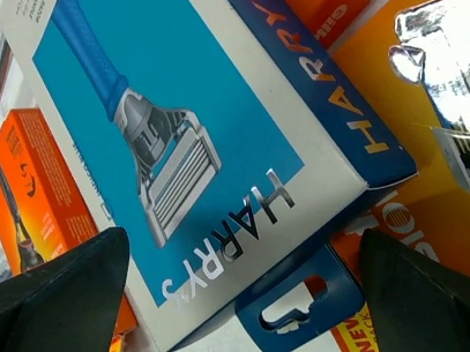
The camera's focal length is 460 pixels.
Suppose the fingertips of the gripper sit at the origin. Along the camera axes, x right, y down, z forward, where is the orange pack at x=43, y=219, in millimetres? (-134, 12, 158)
